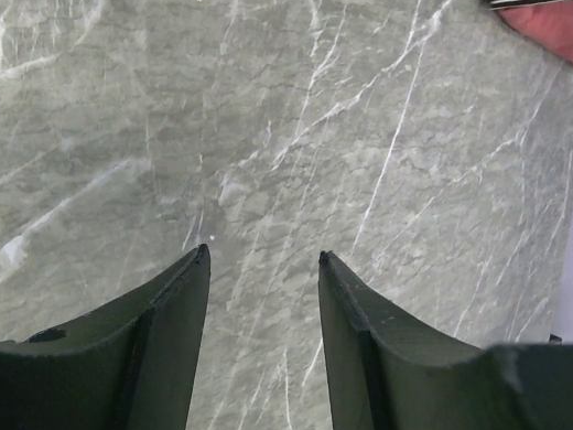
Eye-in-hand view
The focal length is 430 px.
estimated depth of the spot at pixel column 358, row 331:
81 millimetres.
estimated depth of the spot at pixel column 262, row 247:
332 millimetres.
estimated depth of the spot at pixel column 382, row 187:
396 millimetres.
estimated depth of the spot at pixel column 418, row 162:
416 millimetres.
estimated depth of the spot at pixel column 348, row 153:
363 millimetres.
estimated depth of the spot at pixel column 13, row 6:
212 millimetres.
